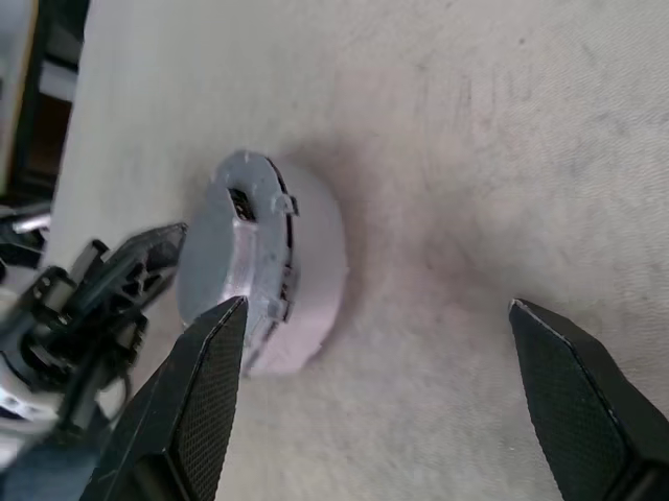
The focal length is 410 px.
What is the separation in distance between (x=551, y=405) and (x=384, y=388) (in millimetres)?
58

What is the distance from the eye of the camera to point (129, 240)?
20.0 cm

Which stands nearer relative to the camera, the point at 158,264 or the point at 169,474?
the point at 169,474

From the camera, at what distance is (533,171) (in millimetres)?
107

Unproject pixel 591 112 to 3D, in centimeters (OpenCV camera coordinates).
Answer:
(6.4, -3.4, 9.9)

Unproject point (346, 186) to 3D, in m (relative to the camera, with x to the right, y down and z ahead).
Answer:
(0.007, -0.024, 0.156)

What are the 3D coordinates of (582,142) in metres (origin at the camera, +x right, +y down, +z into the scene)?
(0.062, -0.026, 0.099)

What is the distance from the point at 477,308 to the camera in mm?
112

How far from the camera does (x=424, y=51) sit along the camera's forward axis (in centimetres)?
13.8

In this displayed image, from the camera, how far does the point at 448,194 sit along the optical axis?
0.123m

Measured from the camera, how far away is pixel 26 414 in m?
0.202

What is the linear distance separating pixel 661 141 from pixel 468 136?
0.046 metres

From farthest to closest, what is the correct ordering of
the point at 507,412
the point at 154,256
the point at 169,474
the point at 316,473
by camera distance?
the point at 154,256
the point at 316,473
the point at 507,412
the point at 169,474

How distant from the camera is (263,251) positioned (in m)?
0.129

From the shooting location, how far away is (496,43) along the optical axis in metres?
0.119

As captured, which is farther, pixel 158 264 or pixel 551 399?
pixel 158 264

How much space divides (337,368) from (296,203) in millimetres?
61

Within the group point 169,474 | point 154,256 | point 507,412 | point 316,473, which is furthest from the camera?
point 154,256

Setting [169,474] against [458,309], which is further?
[458,309]

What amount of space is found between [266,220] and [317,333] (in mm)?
43

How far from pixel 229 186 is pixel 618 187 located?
0.384ft

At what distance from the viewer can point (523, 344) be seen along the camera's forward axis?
0.296 ft

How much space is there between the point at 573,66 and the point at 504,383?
3.23 inches
